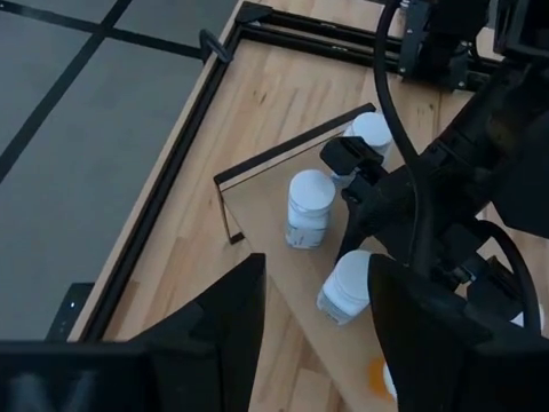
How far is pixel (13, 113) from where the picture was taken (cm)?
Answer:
165.9 centimetres
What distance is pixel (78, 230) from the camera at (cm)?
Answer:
142.4 centimetres
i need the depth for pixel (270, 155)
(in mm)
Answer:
389 millimetres
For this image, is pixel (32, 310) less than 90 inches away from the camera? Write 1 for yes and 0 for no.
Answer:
1
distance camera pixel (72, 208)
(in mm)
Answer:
1462 millimetres
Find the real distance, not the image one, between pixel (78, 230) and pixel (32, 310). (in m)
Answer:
0.311 metres
